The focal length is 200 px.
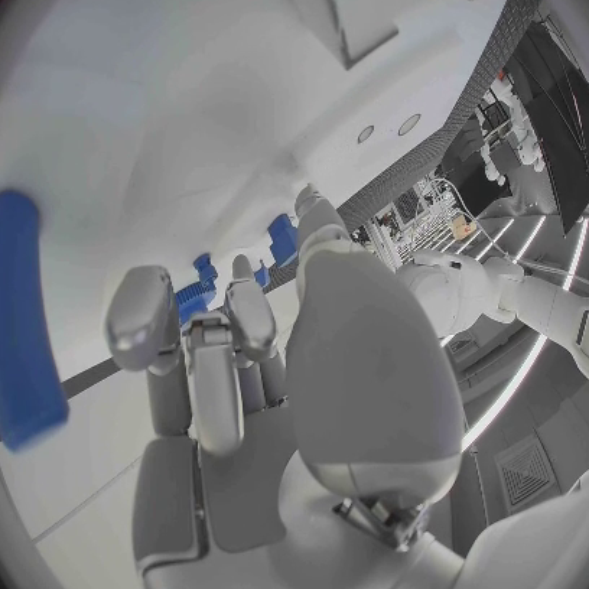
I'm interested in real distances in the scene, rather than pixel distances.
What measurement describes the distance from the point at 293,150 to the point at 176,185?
5.9cm

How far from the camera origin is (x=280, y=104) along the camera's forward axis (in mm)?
62

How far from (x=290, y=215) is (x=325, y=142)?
0.232 feet

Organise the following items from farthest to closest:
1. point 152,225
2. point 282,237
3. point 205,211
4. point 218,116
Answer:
point 282,237
point 205,211
point 152,225
point 218,116

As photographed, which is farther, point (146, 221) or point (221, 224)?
point (221, 224)

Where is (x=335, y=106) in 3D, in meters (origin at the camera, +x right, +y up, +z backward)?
(0.019, 0.071, -0.075)

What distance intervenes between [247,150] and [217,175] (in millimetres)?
16

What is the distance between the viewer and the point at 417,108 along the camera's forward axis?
99 millimetres

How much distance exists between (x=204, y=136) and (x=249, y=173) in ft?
0.115

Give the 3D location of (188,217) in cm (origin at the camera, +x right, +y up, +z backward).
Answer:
(-5.4, 3.1, -8.9)

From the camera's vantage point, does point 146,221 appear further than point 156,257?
No

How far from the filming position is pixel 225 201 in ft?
0.323

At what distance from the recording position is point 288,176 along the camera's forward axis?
112mm

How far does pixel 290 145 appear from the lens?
8.7 centimetres

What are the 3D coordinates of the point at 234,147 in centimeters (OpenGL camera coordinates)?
(-2.5, 4.8, -7.0)

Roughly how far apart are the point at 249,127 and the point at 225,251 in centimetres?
10.0

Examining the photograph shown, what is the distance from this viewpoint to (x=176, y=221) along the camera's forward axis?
85 millimetres

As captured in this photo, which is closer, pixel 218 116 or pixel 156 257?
pixel 218 116

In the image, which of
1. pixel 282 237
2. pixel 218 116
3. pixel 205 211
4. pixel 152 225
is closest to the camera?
pixel 218 116

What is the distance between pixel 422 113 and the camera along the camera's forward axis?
4.21 inches

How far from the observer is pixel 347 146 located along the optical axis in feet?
0.367

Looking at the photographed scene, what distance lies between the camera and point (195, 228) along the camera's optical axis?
102mm
